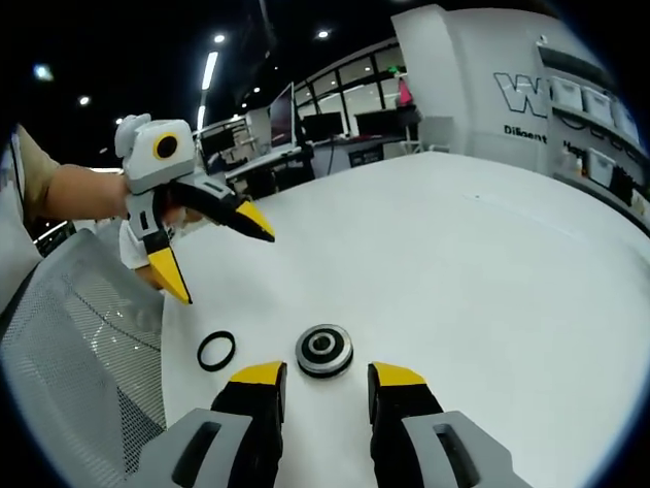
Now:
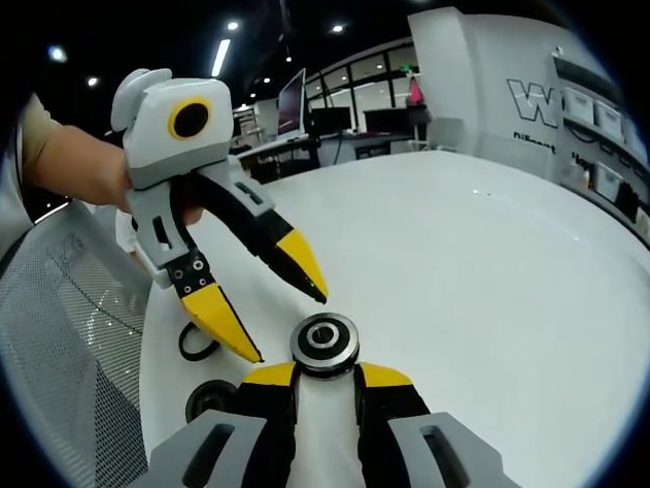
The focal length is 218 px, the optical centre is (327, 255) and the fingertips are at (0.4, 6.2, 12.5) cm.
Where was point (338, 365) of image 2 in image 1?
[336, 367]
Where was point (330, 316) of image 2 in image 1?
[328, 326]
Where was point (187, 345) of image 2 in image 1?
[205, 357]
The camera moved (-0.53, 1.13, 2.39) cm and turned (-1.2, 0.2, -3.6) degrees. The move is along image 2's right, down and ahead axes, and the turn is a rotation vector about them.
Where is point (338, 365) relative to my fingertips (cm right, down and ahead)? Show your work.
Same point in image 1: (336, 367)
Lens distortion: small
Without the rotation = (336, 367) rotated by (1.2, -0.2, 3.6) degrees = (328, 362)
Disparity in x = 328 - 338 = -10 px
Pixels from centre = 328 - 327 = 1 px
Depth = (focal length * move right - pixels from centre * move ahead) / disparity = (218 * (-0.53) - 1 * 2.39) / (-10) = (-115.54 - 2.39) / (-10) = -117.93 / (-10) = 11.8 cm
Right of the camera: about 0.7 cm
Down from the camera: about 6.5 cm
Offset = (right, down, depth) - fingertips = (0.7, 6.5, 11.8) - (0.4, 6.2, 12.5) = (0.3, 0.3, -0.7) cm
If I closed now, would that point be between the fingertips? yes
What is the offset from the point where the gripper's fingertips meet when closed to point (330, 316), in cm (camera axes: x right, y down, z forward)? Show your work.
Same point in image 1: (328, 326)
Lens distortion: small
Without the rotation = (328, 326) rotated by (1.2, -0.2, 3.6) degrees = (323, 321)
Disparity in x = 323 - 330 = -7 px, too small to triangulate
Estimated depth: about 13.7 cm
Right of the camera = (x - centre x) * depth / focal length = (330 - 327) * 13.7 / 218 = 0.2 cm
Down from the camera = (y - centre y) * depth / focal length = (316 - 255) * 13.7 / 218 = 3.8 cm
Offset = (right, down, depth) - fingertips = (0.2, 3.8, 13.7) - (0.4, 6.2, 12.5) = (-0.2, -2.4, 1.2) cm
If I closed now, would that point be between the fingertips? no
